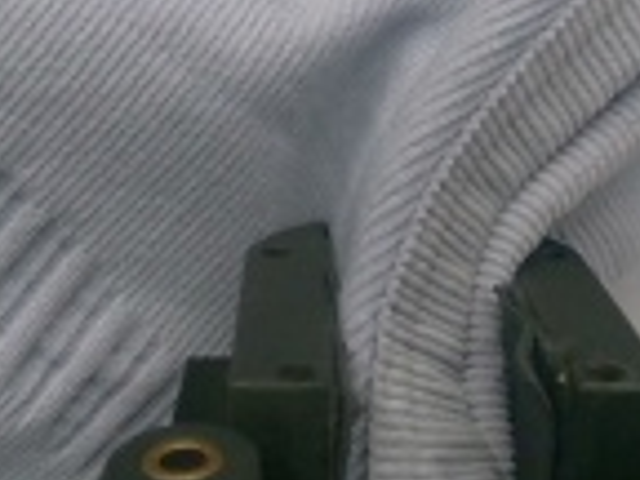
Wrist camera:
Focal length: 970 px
distance from camera to pixel (237,46): 92 mm
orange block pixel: Not in view
distance pixel (228,82) to the rib seen at (451,313): 30 mm
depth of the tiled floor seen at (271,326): Tiled floor not visible
